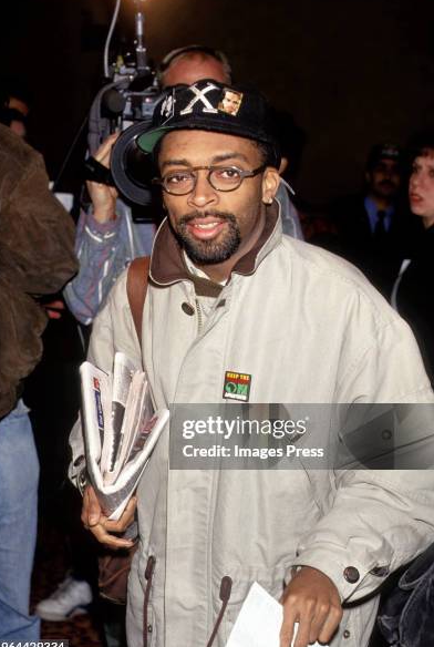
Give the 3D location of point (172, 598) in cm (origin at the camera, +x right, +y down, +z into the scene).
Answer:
(-11, 69, 199)

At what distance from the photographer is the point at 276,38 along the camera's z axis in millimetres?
8264

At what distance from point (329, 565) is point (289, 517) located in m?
0.24

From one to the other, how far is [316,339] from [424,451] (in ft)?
1.23

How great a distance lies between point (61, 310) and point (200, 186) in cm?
138

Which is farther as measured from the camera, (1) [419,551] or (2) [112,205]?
(2) [112,205]

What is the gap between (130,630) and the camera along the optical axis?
2179 mm

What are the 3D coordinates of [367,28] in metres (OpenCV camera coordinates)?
(1.53, -3.01, 8.08)

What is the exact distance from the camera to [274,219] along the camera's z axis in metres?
2.12

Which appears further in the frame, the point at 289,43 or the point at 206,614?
the point at 289,43

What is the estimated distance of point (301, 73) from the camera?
27.2 ft

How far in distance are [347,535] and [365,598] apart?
0.95 feet

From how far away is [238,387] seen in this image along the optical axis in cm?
197

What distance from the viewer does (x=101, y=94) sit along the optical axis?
3230mm

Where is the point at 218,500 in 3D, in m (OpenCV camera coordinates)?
(0.00, 0.44, 1.98)

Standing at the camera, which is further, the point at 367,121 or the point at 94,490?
the point at 367,121

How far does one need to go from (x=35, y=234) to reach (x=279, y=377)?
3.42 feet

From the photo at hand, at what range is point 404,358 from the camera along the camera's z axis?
1901 millimetres

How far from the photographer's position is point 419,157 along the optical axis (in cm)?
376

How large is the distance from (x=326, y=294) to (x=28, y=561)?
4.91ft

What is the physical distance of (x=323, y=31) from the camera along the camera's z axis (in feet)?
26.8

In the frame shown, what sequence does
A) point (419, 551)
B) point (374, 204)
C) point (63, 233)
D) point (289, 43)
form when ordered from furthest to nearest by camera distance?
point (289, 43)
point (374, 204)
point (63, 233)
point (419, 551)

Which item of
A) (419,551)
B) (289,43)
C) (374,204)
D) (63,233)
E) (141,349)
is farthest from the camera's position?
(289,43)
